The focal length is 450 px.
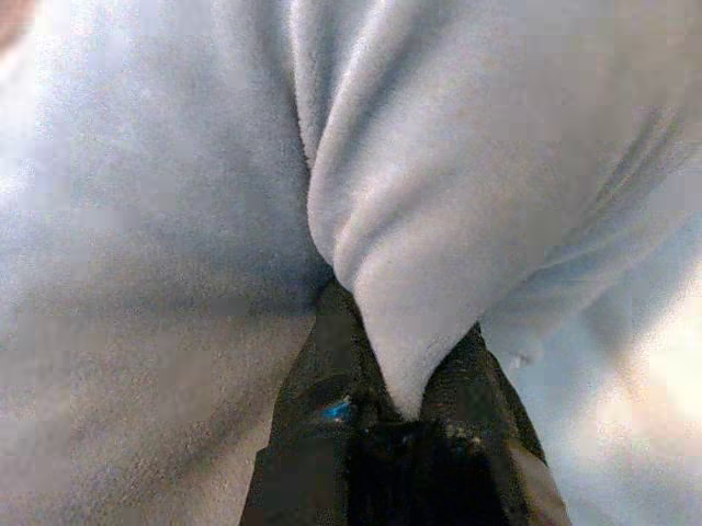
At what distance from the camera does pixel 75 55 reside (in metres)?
0.077

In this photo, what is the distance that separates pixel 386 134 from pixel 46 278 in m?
0.066

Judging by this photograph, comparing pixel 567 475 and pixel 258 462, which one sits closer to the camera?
pixel 258 462

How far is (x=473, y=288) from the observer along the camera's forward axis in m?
0.061

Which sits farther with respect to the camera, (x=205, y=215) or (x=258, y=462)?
(x=205, y=215)

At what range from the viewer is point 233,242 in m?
0.083

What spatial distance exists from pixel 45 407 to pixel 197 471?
0.029 meters

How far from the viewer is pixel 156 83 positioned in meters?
0.074

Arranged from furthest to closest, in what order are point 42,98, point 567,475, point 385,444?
point 567,475 > point 42,98 > point 385,444

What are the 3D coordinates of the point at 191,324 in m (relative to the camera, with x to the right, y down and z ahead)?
(-0.031, 0.013, 0.088)

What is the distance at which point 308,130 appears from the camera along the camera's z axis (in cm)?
7.3

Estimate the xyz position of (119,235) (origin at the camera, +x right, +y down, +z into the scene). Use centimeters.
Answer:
(-4.2, -0.5, 8.0)

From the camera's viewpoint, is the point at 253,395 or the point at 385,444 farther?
the point at 253,395

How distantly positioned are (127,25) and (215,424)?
0.072 meters

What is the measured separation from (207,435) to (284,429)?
31 millimetres

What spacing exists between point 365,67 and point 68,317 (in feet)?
0.223

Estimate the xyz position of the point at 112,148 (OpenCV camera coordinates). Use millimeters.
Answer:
(-42, -20, 78)

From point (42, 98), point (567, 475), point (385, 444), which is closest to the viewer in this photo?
point (385, 444)

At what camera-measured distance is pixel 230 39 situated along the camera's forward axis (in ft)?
0.228

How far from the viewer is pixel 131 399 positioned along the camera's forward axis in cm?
8.2

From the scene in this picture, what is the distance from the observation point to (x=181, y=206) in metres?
0.079

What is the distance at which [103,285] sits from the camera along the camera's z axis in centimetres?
8.1
